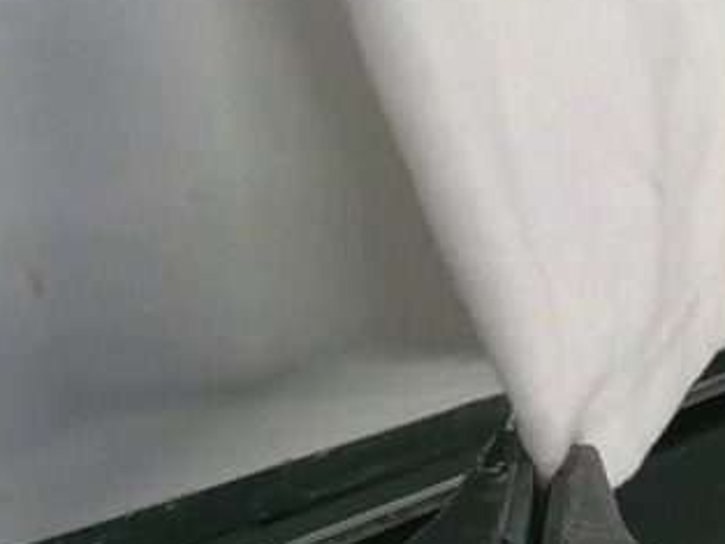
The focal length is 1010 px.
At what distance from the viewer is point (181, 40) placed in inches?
5.89

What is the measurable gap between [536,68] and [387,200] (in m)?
0.034

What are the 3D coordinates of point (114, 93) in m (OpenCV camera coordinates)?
(-0.032, -0.024, 0.148)

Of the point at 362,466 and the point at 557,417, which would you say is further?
the point at 362,466

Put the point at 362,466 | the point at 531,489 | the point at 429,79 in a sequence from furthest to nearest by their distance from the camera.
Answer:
1. the point at 362,466
2. the point at 429,79
3. the point at 531,489

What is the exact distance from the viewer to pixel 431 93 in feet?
0.505

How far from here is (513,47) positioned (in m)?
0.167

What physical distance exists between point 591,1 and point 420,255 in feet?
0.178

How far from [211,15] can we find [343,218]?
0.039m

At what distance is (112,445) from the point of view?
165 mm

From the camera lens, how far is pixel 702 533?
256mm

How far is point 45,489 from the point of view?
162 millimetres

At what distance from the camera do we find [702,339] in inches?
7.97

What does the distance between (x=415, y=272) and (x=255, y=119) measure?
41 mm

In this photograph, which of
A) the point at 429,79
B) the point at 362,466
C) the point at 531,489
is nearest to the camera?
the point at 531,489

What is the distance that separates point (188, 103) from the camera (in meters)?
0.153

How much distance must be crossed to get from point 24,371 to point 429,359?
70mm

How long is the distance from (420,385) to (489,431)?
0.025 m

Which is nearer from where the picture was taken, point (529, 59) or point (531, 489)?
point (531, 489)

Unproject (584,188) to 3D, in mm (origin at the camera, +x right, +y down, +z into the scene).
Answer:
(40, -15, 176)

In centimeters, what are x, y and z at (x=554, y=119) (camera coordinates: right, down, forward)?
(3.4, -2.7, 17.3)

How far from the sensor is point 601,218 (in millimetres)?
177
